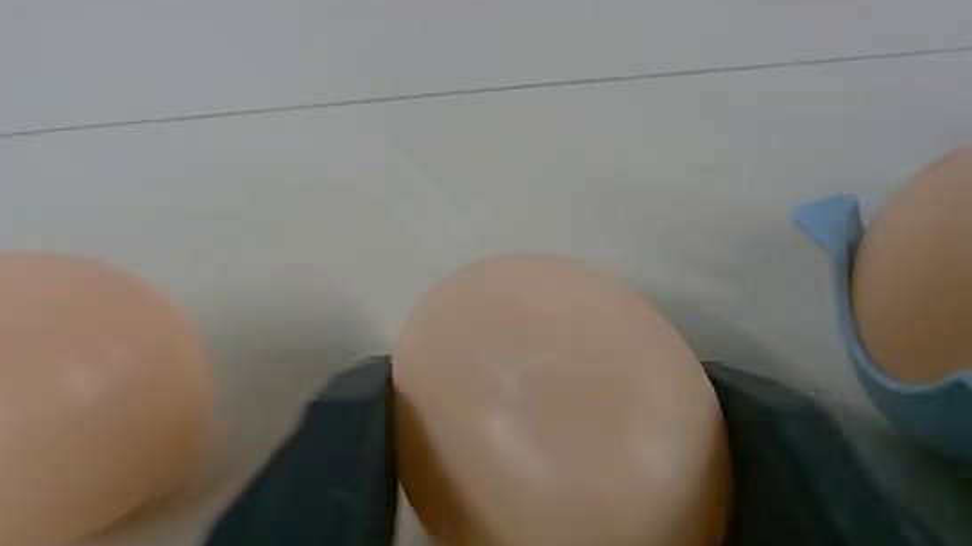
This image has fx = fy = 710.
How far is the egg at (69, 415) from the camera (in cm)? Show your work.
Real size: about 3.6 cm
Edges: (69, 256), (69, 539)
Size in the image = 539 - 256 = 283 px
Distance from the camera = focal length * real size / size in the image = 710 * 3.6 / 283 = 9.0 cm
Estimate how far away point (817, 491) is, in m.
0.07
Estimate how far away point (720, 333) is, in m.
0.14
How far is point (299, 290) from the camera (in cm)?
14.4
